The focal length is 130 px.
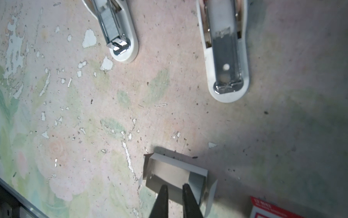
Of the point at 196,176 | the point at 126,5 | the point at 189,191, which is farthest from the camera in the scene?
the point at 126,5

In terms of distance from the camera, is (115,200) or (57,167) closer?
(115,200)

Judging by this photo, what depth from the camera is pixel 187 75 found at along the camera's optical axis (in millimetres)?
111

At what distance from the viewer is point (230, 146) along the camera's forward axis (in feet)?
0.334

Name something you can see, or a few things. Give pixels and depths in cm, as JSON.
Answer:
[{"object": "red-and-white box", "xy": [275, 216], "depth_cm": 8.2}, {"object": "open grey cardboard tray", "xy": [185, 167], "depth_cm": 11.0}, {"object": "staples", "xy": [160, 105], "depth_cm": 12.0}]

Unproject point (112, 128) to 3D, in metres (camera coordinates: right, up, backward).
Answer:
(-0.067, -0.021, -0.141)

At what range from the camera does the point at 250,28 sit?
0.095 metres

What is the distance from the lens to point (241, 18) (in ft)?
0.265

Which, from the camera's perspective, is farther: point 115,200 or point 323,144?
point 115,200

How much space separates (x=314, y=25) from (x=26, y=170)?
373mm

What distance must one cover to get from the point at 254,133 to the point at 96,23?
178 mm

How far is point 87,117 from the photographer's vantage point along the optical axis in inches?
5.98

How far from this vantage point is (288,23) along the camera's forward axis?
8.8 cm

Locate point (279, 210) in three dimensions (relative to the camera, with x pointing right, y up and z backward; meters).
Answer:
(0.074, -0.067, -0.088)

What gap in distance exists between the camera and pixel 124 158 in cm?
13.7

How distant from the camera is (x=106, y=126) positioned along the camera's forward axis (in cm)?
14.3

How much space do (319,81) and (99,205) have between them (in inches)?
9.19

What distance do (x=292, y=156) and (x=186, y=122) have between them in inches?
3.05
